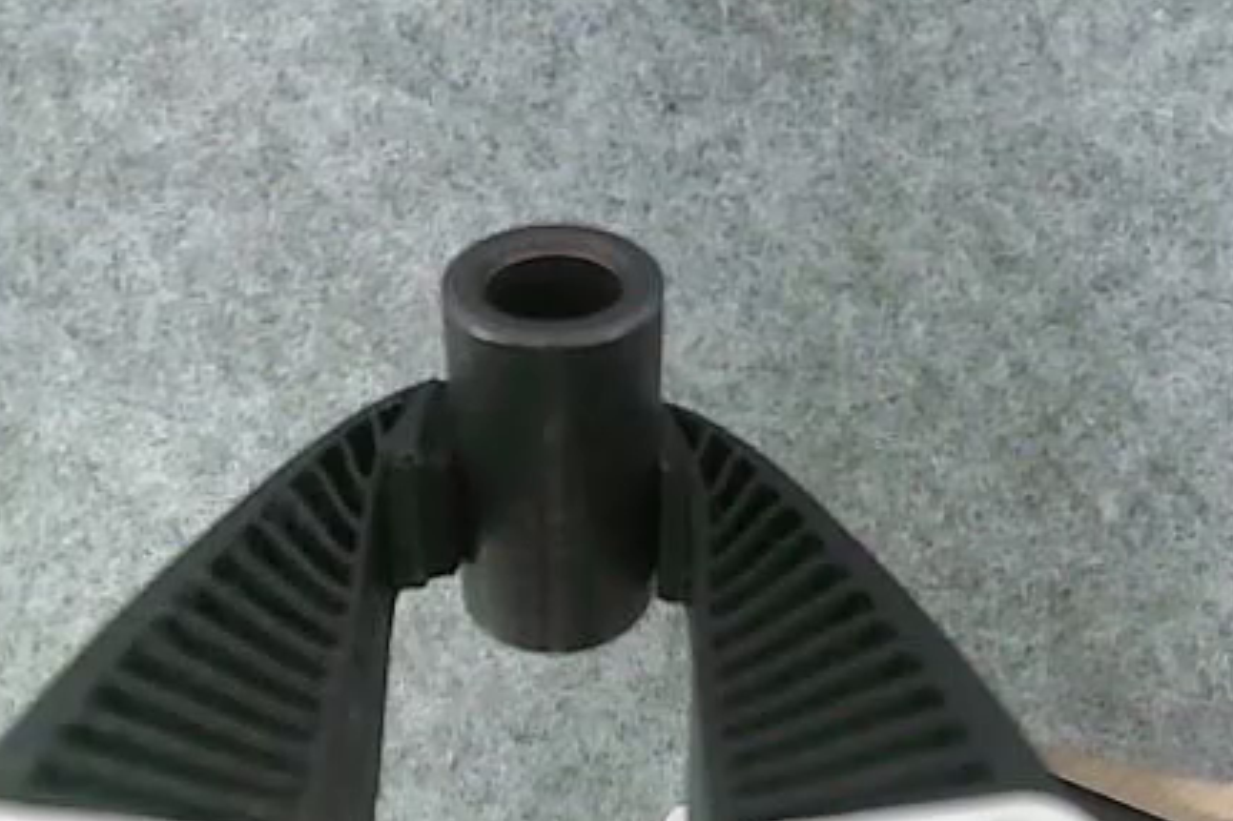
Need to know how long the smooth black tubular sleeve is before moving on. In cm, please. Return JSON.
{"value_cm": 4}
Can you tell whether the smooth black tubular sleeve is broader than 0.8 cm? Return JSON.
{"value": true}
